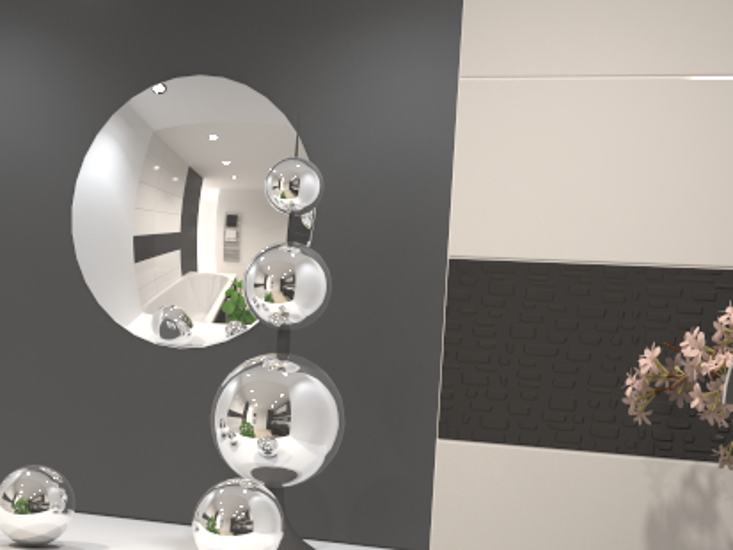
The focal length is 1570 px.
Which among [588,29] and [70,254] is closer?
[588,29]

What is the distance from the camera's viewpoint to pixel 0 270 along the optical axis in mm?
3712

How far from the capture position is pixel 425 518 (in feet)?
10.7

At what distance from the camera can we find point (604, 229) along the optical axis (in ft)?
7.68

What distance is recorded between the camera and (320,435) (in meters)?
2.98

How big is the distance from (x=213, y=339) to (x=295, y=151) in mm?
574

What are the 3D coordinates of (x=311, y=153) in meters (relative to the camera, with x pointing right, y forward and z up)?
(-0.12, 3.43, 0.27)

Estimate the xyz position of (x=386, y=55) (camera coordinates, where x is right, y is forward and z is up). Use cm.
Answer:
(4, 338, 47)

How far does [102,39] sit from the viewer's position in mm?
3656

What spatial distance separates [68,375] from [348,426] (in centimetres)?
71

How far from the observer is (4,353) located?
12.1 ft

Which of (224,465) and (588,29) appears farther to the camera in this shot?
(224,465)

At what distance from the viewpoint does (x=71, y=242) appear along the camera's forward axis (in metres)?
3.64

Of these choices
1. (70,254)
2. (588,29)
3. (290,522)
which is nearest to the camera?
(588,29)

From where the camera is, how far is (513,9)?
242cm

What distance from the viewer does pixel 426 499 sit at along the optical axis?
3.28 metres

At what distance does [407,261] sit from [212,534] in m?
0.84

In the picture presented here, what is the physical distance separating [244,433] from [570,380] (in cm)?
83

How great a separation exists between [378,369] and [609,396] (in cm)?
107

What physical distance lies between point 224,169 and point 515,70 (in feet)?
3.88

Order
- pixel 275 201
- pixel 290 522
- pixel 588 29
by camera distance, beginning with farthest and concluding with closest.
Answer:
1. pixel 290 522
2. pixel 275 201
3. pixel 588 29

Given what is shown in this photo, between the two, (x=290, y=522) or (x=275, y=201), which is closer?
(x=275, y=201)

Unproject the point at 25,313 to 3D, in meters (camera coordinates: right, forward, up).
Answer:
(-0.80, 3.68, -0.09)
